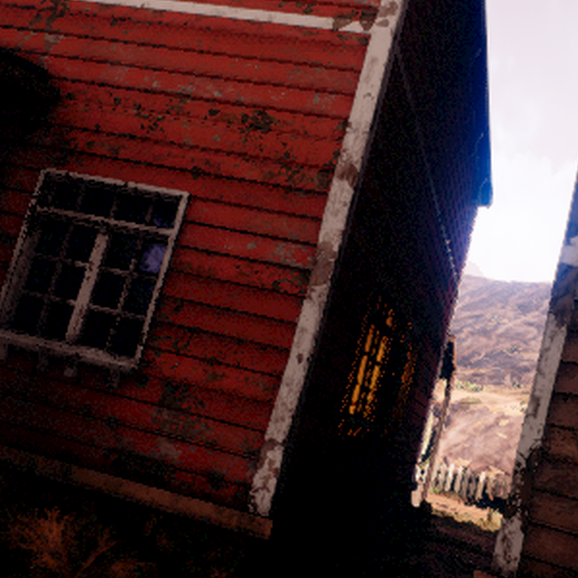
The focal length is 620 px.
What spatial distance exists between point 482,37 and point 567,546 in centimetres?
673

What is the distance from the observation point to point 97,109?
6.00 metres

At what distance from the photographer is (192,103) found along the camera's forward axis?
18.8ft

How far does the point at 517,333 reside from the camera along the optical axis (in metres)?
48.0

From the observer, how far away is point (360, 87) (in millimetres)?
5197

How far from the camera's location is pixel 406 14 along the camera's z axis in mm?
5614

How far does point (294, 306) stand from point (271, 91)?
1868mm

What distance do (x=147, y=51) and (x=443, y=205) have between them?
465 cm

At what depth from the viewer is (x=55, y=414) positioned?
5337 mm

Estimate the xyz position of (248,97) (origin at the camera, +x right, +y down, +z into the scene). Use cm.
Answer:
(-28, -157, 554)

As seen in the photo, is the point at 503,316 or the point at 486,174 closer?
the point at 486,174

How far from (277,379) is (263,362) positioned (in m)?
0.17

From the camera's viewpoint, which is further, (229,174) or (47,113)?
(47,113)

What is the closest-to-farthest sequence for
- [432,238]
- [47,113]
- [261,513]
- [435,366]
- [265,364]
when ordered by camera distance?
[261,513], [265,364], [47,113], [432,238], [435,366]

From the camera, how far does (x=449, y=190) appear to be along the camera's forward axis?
9.29 m

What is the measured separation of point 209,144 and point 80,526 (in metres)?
3.14

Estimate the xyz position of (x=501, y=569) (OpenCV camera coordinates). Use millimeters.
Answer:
(1358, 1801, 3631)

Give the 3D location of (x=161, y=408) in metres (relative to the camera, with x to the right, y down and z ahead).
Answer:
(-0.96, 0.96, 5.05)

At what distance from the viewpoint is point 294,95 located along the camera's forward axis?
541cm

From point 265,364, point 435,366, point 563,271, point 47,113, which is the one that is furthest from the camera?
point 435,366

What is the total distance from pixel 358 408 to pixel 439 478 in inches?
512

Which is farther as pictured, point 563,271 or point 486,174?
point 486,174

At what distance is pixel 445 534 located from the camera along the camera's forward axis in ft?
31.5
